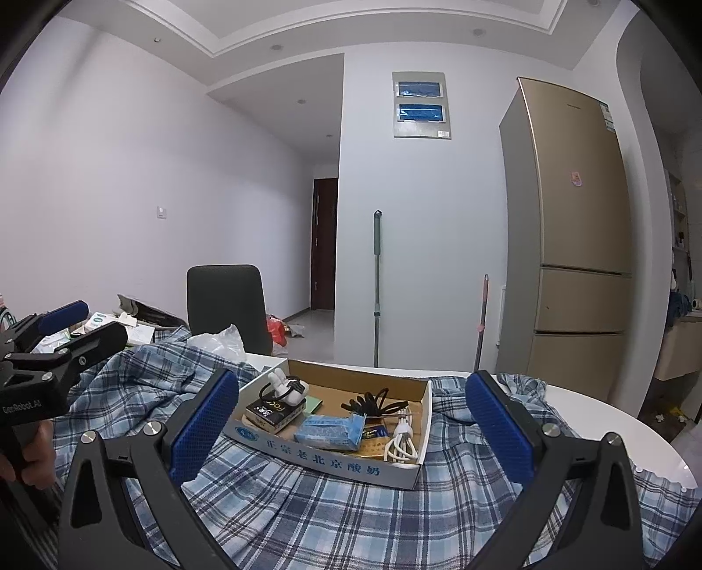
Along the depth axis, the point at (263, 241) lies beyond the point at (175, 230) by 128.2cm.
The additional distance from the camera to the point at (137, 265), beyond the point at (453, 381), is 92.9cm.
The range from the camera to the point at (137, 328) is 46.6cm.
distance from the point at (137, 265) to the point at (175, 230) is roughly 44.1cm
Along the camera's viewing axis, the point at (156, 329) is 51.8cm out.
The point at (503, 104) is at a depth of 112.4cm.
